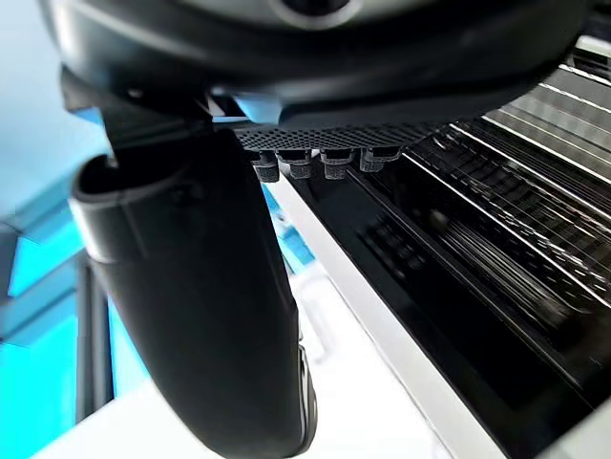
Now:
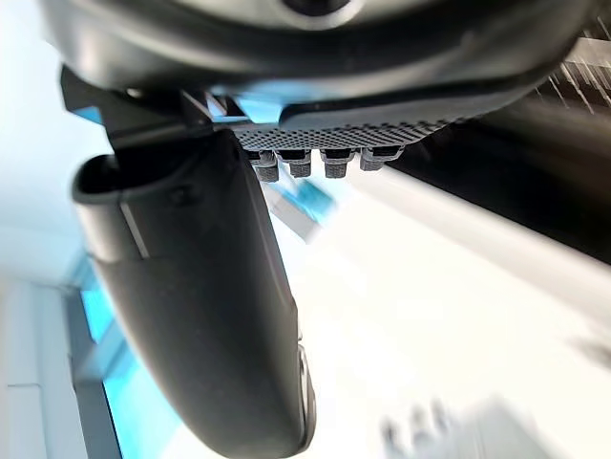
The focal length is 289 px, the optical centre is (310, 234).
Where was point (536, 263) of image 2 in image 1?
[453, 438]
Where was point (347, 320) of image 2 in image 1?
hidden
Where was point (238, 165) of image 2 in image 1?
on the gripper
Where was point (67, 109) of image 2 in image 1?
on the gripper
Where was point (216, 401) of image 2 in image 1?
on the gripper
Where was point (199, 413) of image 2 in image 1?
on the gripper
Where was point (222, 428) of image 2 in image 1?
on the gripper
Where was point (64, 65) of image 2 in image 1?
on the gripper
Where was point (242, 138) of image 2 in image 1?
on the gripper
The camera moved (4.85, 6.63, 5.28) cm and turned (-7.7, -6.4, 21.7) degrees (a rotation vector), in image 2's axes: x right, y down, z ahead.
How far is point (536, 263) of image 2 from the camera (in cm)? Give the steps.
Same point in image 1: (453, 438)
Lens distortion: small
With the camera's turn undone = (453, 438) rotated by (7.7, 6.4, -21.7) degrees = (544, 327)
Disparity in y = 327 - 263 = 64 px
Pixels from centre = 327 - 234 = 93 px
Depth = (focal length · move down - pixels from centre · move ahead) / disparity = (289 · 6.63 - 93 · 5.28) / 64 = (1916.07 - 491.04) / 64 = 1425.03 / 64 = 22.3 cm
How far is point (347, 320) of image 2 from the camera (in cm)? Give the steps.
Same point in image 1: hidden, so can't triangulate
Depth ≈ 91.1 cm
